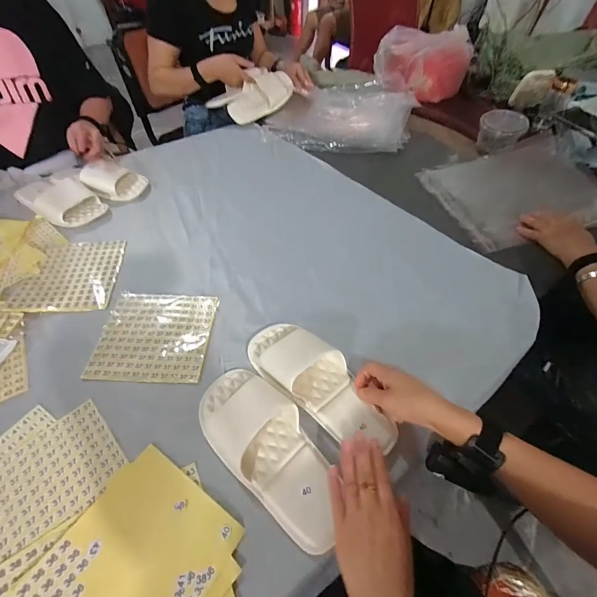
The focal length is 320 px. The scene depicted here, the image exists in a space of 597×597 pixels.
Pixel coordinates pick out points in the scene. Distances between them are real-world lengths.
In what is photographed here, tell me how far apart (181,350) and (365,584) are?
36.1cm

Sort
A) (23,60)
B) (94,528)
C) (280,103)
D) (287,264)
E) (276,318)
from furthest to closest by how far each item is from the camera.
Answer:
1. (280,103)
2. (23,60)
3. (287,264)
4. (276,318)
5. (94,528)

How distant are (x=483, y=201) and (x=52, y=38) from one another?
1.30 meters

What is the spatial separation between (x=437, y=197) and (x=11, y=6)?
1.21m

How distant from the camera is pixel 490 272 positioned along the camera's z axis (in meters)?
0.56

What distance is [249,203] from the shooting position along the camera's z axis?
29.09 inches

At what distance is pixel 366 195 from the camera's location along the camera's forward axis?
766mm

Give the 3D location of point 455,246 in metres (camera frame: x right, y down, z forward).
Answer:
(0.317, -0.105, 0.642)

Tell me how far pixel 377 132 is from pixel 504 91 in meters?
0.65

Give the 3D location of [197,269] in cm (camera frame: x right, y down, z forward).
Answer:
(-18.9, -5.5, 59.7)

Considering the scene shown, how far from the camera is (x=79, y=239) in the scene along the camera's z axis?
0.64 metres

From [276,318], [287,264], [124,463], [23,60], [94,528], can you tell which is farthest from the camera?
[23,60]

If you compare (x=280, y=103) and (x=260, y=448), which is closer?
(x=260, y=448)

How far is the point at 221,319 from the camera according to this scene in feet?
1.73

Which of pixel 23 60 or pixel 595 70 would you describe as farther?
pixel 595 70

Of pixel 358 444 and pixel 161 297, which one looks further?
pixel 161 297

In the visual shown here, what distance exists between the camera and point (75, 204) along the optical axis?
2.227 ft

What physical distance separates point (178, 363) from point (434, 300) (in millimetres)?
429

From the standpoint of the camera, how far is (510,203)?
29.26 inches

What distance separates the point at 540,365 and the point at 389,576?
60.2 cm

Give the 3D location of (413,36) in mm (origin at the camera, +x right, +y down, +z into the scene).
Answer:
(414, -944, 1146)

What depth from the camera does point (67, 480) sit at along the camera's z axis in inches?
15.04

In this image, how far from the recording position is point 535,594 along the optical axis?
50.1cm
